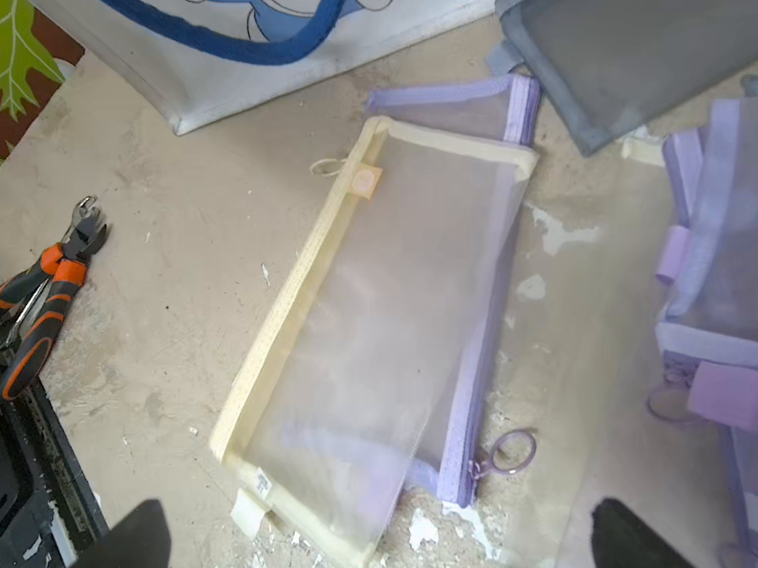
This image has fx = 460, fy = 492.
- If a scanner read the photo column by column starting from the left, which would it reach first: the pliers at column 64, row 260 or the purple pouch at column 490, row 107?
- the pliers
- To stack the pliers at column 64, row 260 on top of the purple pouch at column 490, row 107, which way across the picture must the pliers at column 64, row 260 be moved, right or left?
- right
